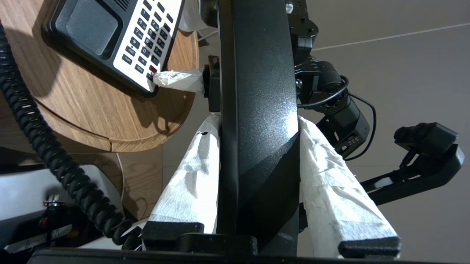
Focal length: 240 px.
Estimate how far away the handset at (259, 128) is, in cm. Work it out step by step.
Real span ≈ 3.1 cm
Opposite edges: (221, 128), (297, 128)
Span in the image = 297 - 221 = 76 px
Depth = focal length × real span / span in the image = 240 × 3.1 / 76 = 9.8 cm
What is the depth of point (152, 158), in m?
1.279
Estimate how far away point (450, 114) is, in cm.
77.7
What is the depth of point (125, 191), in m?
1.102
